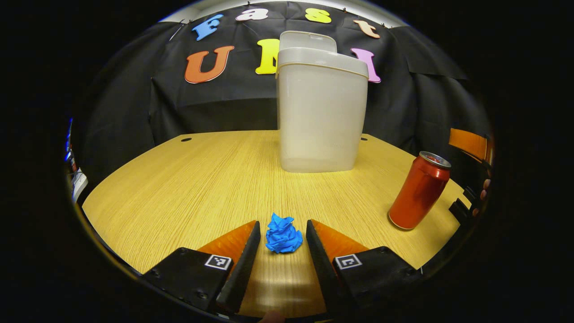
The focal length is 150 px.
the crumpled blue paper seen at (283, 234) observed depth (millimeters)	130
point (300, 138) observed depth (millimeters)	255
the white bin seen at (320, 112) observed depth (millimeters)	232
point (281, 144) observed depth (millimeters)	270
